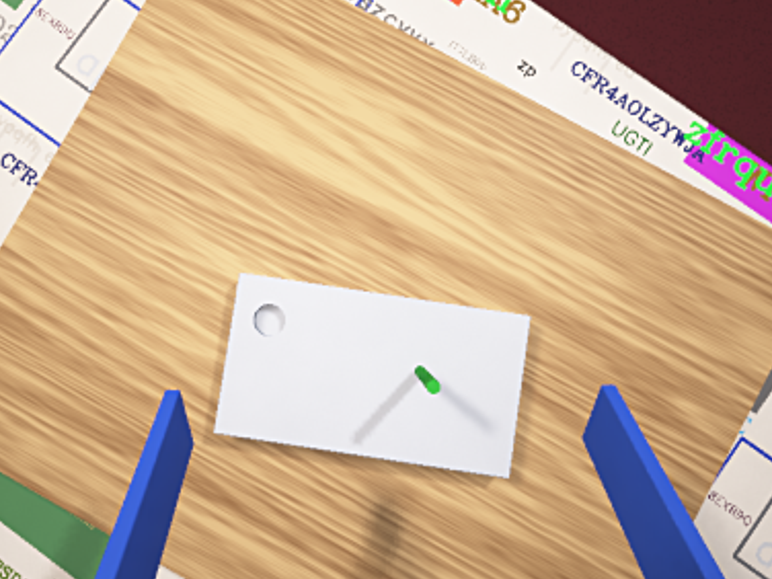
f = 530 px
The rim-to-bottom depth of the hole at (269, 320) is 0.5 cm.
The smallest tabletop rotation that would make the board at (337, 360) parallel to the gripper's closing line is 9 degrees.
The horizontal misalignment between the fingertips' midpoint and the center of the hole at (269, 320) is 4.7 cm.
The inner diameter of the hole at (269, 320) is 1.2 cm.
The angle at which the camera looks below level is 87 degrees.
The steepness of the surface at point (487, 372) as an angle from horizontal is 0 degrees.
